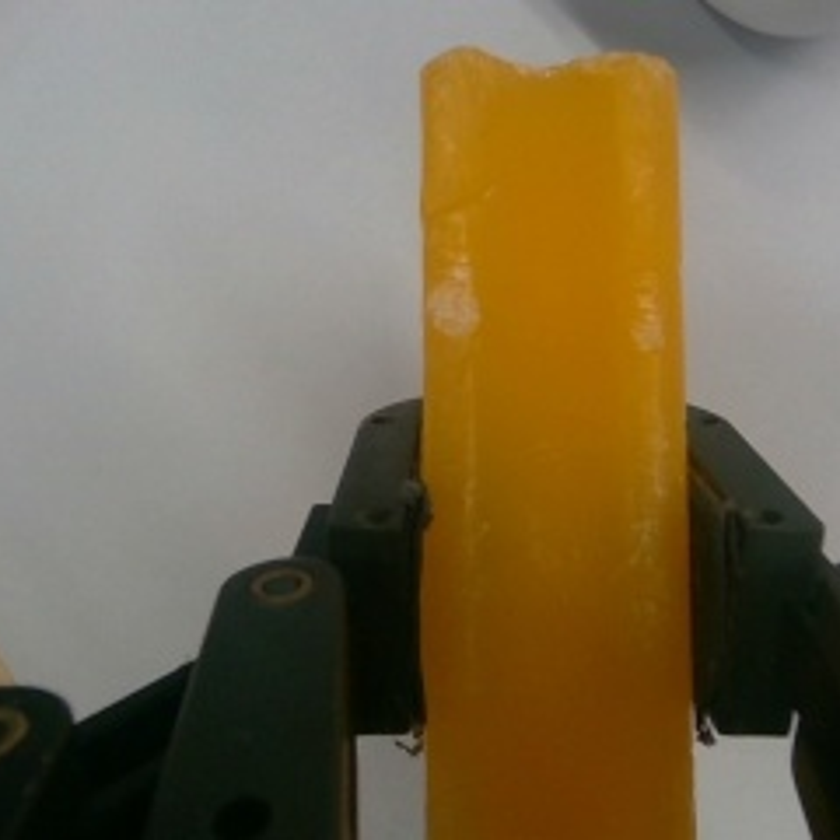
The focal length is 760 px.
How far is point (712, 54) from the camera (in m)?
0.225
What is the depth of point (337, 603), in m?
0.070
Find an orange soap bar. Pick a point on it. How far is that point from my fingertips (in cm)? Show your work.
Where the fingertips would meet: pixel (534, 478), depth ≈ 11.2 cm
Orange soap bar: pixel (554, 638), depth ≈ 8.2 cm
Ahead = object depth − fingertip depth = 8.2 − 11.2 = -3.0 cm
Right of the fingertips ≈ 0.0 cm
Down from the fingertips ≈ 1.5 cm
Straight-line distance = √(ahead² + right² + down²) = √((-3.0)² + 0.0² + 1.5²) = 3.4 cm
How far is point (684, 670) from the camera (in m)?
0.083
